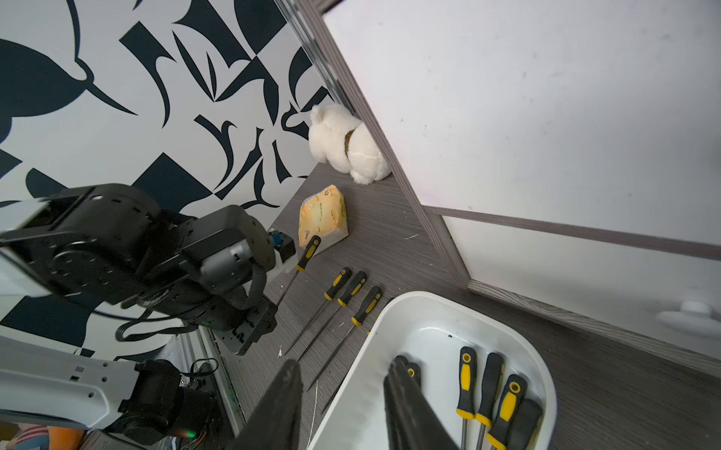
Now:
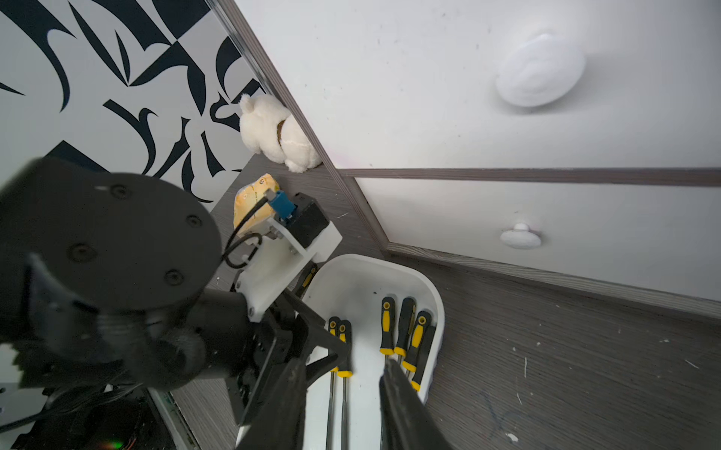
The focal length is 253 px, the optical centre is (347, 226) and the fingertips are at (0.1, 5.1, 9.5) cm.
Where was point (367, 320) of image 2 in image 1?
[440, 368]
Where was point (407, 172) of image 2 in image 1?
[523, 222]
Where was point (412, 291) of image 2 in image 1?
[500, 346]
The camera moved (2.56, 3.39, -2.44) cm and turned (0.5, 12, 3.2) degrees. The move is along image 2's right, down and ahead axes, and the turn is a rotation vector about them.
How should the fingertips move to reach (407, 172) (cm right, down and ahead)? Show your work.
Match in image 1: (523, 222)
Lens distortion: small, but non-square pixels can throw off triangulation
Depth by eye ≈ 19.8 cm
Right of the camera ≈ 4.7 cm
Down from the camera ≈ -4.0 cm
Offset = (right, down, depth) - fingertips = (4.7, -4.0, 19.8) - (0.1, 5.1, 9.5) = (4.6, -9.1, 10.3) cm
Between the fingers? no
